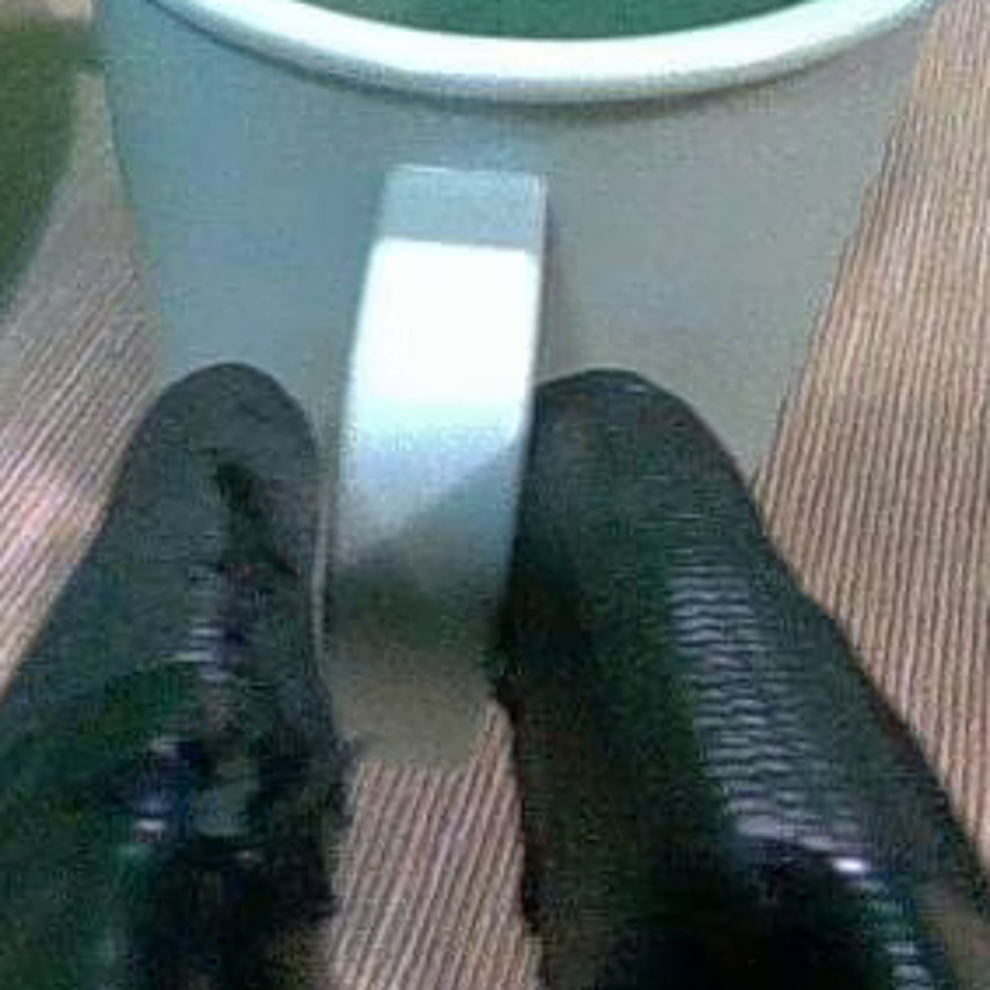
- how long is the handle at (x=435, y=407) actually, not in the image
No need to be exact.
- Approx. 4 cm
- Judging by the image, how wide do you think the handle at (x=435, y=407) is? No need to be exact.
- Approx. 1 cm
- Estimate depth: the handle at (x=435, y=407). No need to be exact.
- Approx. 8 cm
